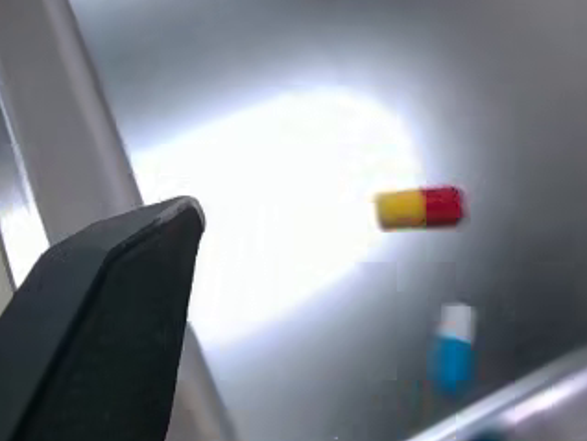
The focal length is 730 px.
Operator: Length of the straight line joining pixel (143, 13) and pixel (93, 360)?
[A] 171 mm [B] 97 mm
Robot: A
Operator: Pixel (399, 240) is how far from pixel (477, 333)?
[A] 64 mm [B] 44 mm [C] 30 mm [D] 94 mm
Robot: C
Operator: Is the camera more than 290 mm away from pixel (477, 333)?
[A] Yes [B] No
Robot: B
Operator: Check: pixel (143, 13) nearer than 550 mm to camera?
[A] No [B] Yes
Robot: B
Operator: How much distance separates the camera from pixel (399, 240)?
[A] 183 mm [B] 52 mm [C] 98 mm
Robot: A
Operator: Pixel (93, 360) or pixel (335, 61), farther from camera?
[A] pixel (335, 61) [B] pixel (93, 360)
Robot: A
Operator: What distance separates pixel (573, 207) from the camera?
[A] 281 mm [B] 72 mm [C] 113 mm [D] 179 mm
Robot: D
